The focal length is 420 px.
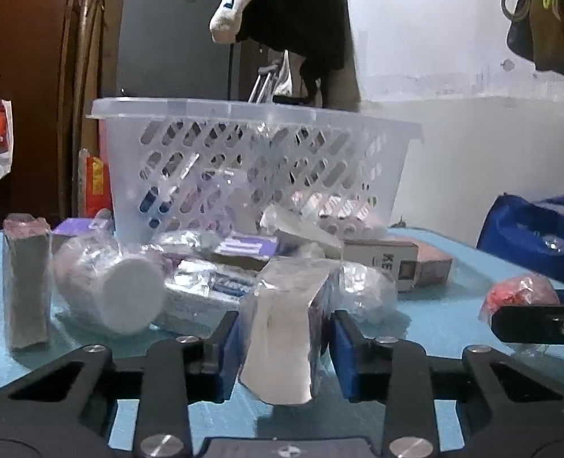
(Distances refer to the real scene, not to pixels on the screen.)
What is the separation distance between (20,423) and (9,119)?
2.425 metres

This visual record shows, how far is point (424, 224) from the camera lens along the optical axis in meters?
1.098

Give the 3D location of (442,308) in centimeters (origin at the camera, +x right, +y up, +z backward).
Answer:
(11.7, -5.8, -28.8)

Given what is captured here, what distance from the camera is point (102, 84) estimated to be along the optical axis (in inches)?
98.29

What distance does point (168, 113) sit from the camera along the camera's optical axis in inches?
11.68

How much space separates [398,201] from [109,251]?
1.097 m

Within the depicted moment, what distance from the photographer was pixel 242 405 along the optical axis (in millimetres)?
169

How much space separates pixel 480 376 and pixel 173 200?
11.06 inches

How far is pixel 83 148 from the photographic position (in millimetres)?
2381

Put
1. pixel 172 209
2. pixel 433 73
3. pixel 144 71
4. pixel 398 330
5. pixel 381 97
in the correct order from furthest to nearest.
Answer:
pixel 144 71, pixel 381 97, pixel 433 73, pixel 172 209, pixel 398 330

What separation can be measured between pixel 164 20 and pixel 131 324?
274.4cm

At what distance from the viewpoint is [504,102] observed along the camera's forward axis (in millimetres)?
818

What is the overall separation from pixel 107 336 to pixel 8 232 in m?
0.075

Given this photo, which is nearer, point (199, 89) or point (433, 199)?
point (433, 199)

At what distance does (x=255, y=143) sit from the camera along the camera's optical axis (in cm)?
32.2

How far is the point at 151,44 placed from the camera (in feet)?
8.059

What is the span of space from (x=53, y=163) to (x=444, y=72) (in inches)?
80.32

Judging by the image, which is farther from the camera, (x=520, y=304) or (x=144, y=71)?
(x=144, y=71)

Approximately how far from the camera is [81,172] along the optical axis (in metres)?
2.339

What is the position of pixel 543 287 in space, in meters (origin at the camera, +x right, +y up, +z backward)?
(0.131, -0.030, -0.181)

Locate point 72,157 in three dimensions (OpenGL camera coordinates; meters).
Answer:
(-1.285, 0.434, -2.344)

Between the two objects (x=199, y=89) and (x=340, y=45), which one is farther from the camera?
(x=199, y=89)

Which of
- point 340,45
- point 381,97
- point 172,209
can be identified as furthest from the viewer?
point 340,45
